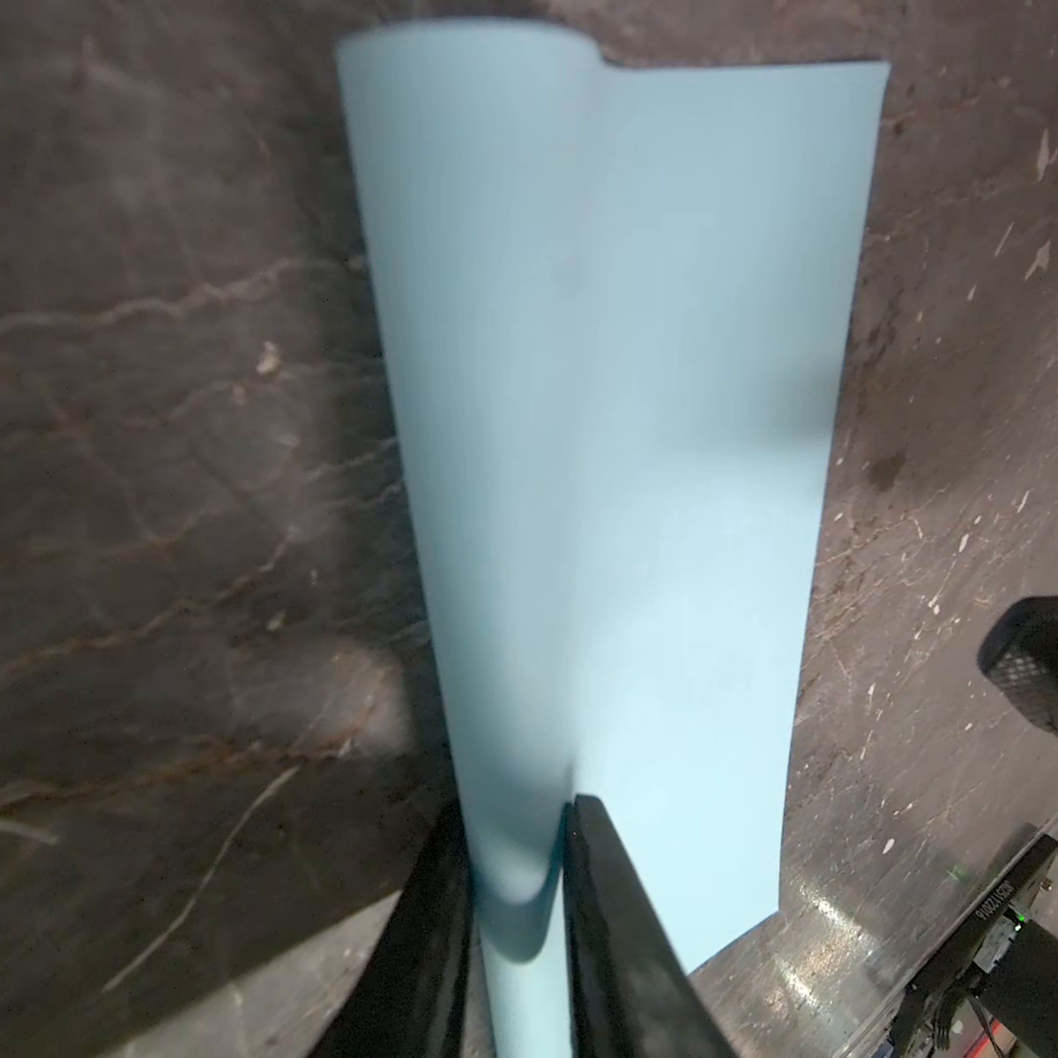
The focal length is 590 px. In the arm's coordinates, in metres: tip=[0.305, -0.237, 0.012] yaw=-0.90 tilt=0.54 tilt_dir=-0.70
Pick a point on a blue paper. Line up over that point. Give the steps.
Blue paper: pixel (681, 406)
Where the gripper would land: (513, 845)
Gap right in the image ~ 0.031 m
Gap up in the image ~ 0.062 m
Image right, in the arm's axes = (cos(yaw), sin(yaw)) = (cos(-0.90), sin(-0.90)) = (0.622, -0.783)
Image up, in the arm's axes = (-sin(yaw), cos(yaw)) = (0.783, 0.622)
Move = gap right * image right + gap up * image up = 0.031 * (0.622, -0.783) + 0.062 * (0.783, 0.622) = (0.068, 0.014) m
New position = tip + move = (0.305, -0.237) + (0.068, 0.014) = (0.373, -0.223) m
Distance to move = sqrt(0.068**2 + 0.014**2) = 0.069 m
Already lined up (within 0.02 m)? 0.069 >= 0.02, so no
